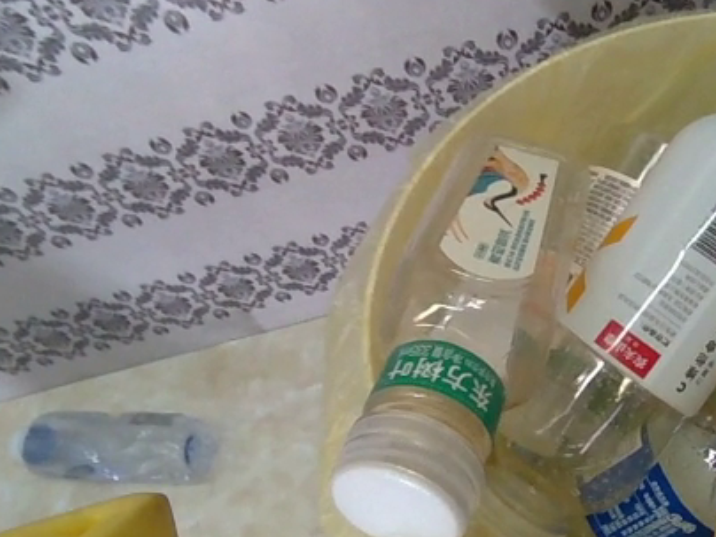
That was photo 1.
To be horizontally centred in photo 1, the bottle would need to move right.
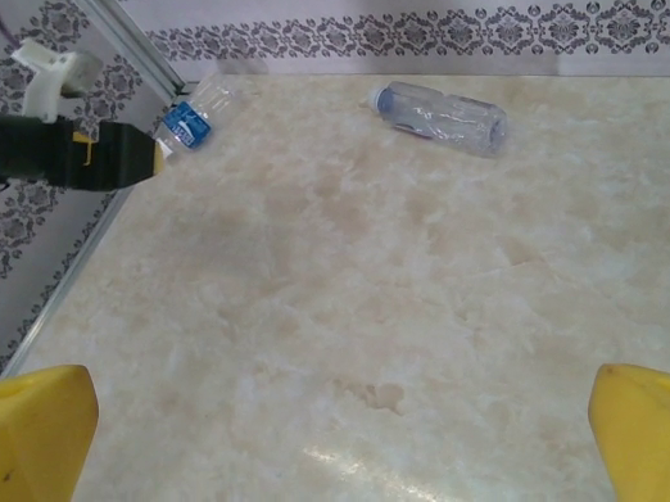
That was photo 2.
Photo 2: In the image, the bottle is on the right.
